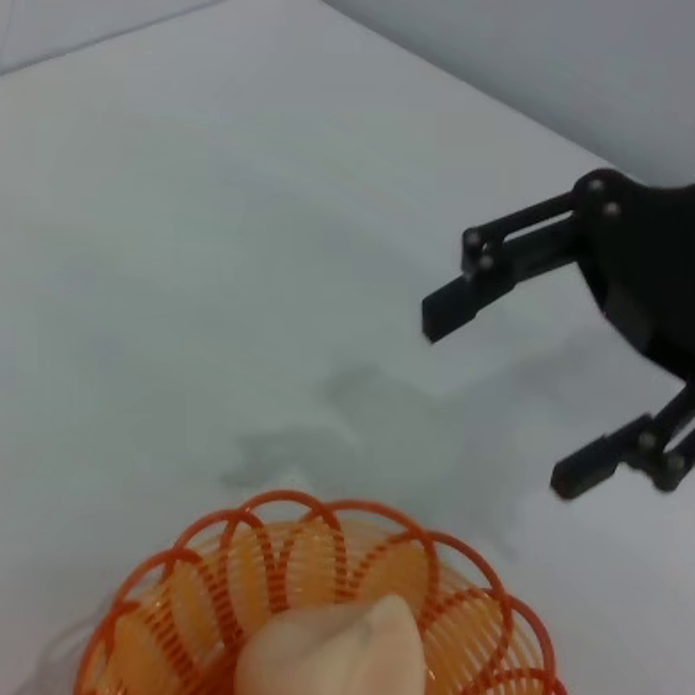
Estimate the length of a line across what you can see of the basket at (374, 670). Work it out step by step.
Real size ~ 17.7 cm
Endpoints: (79, 670), (556, 670)
Size in the image = 556 - 79 = 477 px
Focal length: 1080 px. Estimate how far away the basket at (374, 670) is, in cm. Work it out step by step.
Depth = focal length * real size / size in the image = 1080 * 17.7 / 477 = 40.1 cm
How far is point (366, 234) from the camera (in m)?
0.636
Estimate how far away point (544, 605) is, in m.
0.467
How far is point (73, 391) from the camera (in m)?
0.487
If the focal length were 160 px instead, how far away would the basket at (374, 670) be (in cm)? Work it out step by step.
Depth = focal length * real size / size in the image = 160 * 17.7 / 477 = 5.9 cm
